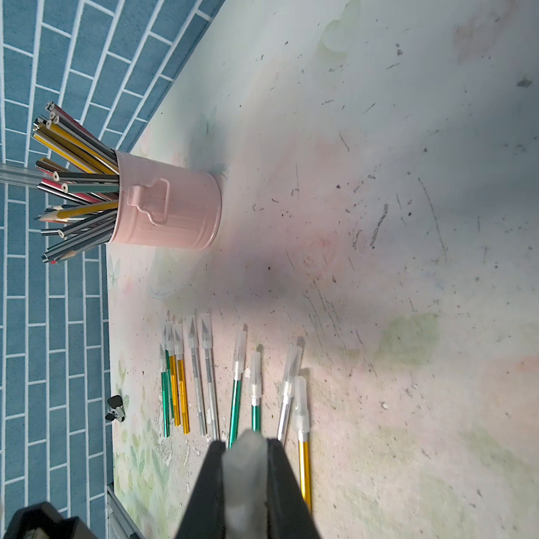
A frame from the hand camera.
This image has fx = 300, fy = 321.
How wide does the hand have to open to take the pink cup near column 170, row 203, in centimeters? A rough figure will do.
11
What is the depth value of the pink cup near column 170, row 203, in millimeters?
315
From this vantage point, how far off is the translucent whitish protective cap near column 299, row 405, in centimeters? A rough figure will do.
25
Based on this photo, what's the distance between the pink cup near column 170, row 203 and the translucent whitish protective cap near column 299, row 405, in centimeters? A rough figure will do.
22
